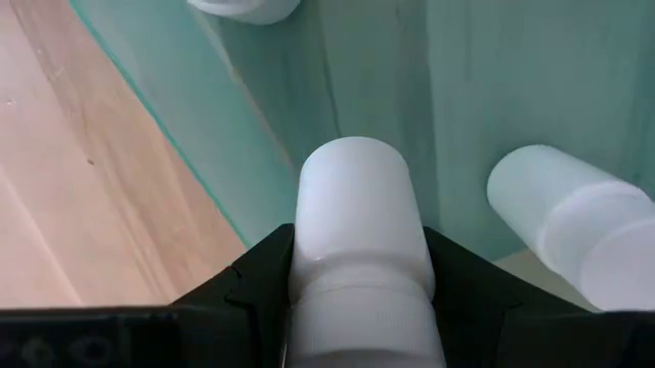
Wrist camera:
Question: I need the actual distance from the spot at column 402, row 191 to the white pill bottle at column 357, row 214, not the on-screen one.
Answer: About 2 cm, straight-line.

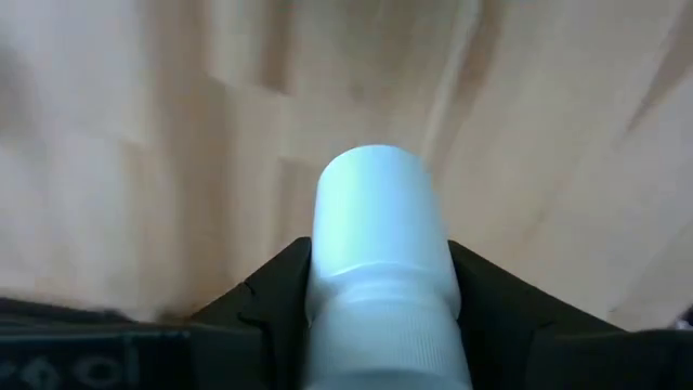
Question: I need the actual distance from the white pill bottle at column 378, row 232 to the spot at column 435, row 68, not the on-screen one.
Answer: About 14 cm, straight-line.

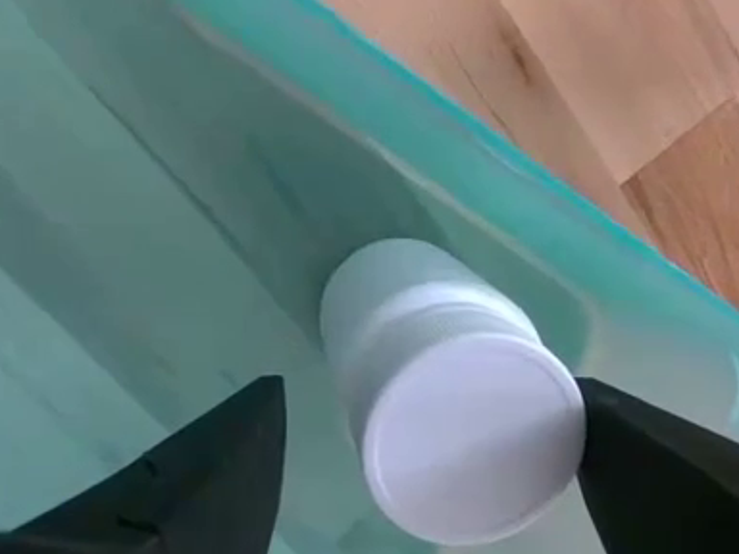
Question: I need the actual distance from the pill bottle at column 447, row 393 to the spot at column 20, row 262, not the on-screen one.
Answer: About 11 cm, straight-line.

